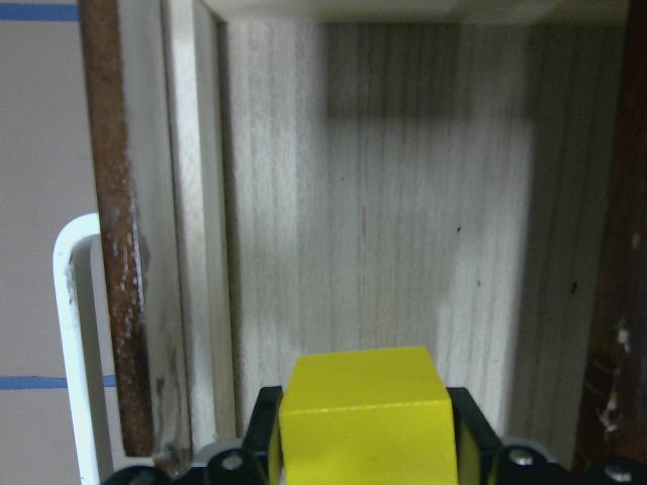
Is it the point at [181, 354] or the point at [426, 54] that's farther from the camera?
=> the point at [426, 54]
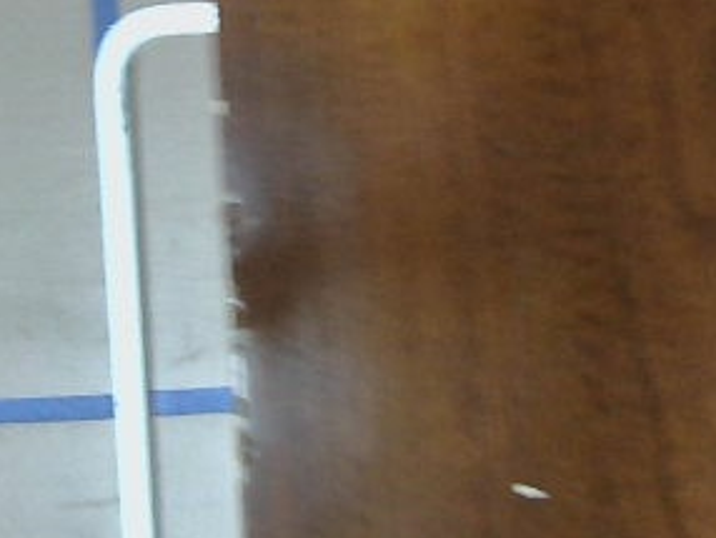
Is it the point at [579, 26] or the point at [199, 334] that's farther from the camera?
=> the point at [199, 334]
